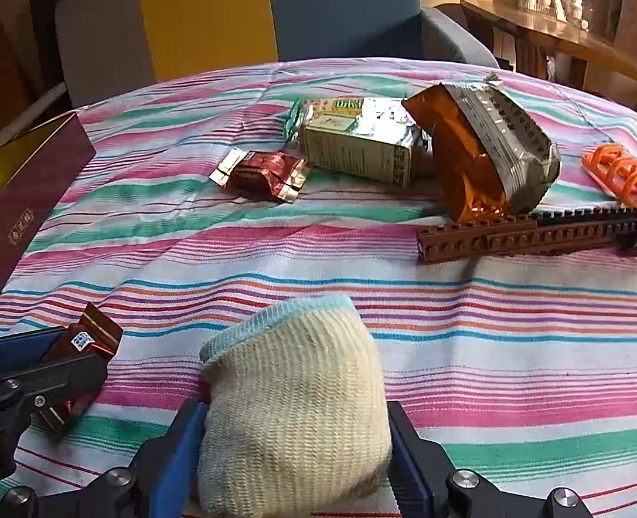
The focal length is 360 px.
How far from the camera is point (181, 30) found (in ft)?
2.68

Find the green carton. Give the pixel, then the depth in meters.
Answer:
(360, 145), 0.215 meters

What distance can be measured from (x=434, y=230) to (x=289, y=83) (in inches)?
10.75

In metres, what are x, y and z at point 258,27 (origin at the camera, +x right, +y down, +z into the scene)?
(-0.141, -0.620, 0.806)

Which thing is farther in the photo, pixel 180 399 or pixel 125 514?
pixel 180 399

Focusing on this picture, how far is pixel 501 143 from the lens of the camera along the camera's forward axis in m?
0.18

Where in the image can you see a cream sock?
(298,417)

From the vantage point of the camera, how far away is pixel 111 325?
154 mm

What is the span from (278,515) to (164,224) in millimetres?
189

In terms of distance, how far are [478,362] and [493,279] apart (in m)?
0.05

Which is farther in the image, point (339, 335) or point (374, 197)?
point (374, 197)

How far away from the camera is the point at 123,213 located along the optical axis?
0.762 ft

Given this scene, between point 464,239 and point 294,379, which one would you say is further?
point 464,239

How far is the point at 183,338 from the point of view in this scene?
0.15m

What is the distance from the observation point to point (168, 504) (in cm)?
6.5

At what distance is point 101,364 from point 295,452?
105 millimetres

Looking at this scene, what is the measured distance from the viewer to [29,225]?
0.23 metres

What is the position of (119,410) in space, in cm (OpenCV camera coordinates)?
(-8.5, 6.3, 12.7)

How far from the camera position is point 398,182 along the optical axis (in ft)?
0.72
